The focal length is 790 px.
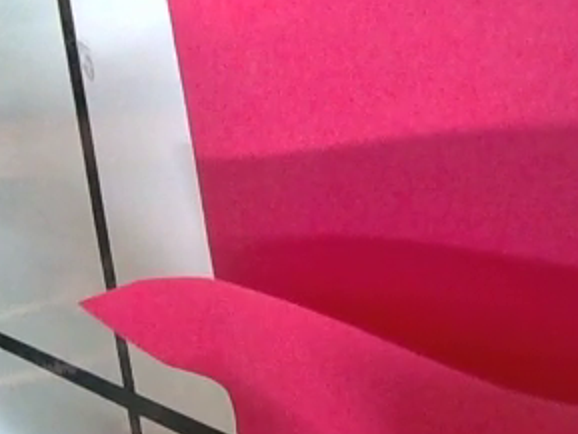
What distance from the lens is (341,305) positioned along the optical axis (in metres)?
0.090

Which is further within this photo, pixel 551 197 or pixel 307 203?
pixel 307 203

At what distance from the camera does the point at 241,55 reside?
97mm

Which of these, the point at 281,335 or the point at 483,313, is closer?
the point at 483,313

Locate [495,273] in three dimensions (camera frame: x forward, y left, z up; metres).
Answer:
(0.073, -0.019, -0.005)

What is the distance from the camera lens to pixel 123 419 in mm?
142

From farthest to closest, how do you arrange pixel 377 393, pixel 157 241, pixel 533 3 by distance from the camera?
pixel 157 241, pixel 377 393, pixel 533 3

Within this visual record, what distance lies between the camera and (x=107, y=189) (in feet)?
0.423

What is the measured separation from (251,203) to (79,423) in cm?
8.0

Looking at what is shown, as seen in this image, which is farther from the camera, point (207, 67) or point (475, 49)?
point (207, 67)

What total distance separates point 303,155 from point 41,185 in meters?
0.072

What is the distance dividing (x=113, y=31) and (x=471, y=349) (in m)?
0.071

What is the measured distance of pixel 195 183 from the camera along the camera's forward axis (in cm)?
11.0

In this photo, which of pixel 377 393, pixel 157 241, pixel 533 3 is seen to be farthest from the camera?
pixel 157 241

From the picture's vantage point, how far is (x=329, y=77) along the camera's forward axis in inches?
3.39

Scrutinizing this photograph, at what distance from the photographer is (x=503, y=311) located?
7.3 centimetres

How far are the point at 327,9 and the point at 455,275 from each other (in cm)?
3.1

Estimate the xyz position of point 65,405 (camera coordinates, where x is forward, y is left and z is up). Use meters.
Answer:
(0.162, 0.045, -0.038)

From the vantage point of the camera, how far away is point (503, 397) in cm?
7.3

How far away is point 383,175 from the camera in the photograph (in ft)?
0.269

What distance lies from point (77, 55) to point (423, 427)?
0.261ft

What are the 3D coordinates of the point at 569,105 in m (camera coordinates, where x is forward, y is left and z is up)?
(0.065, -0.023, 0.009)
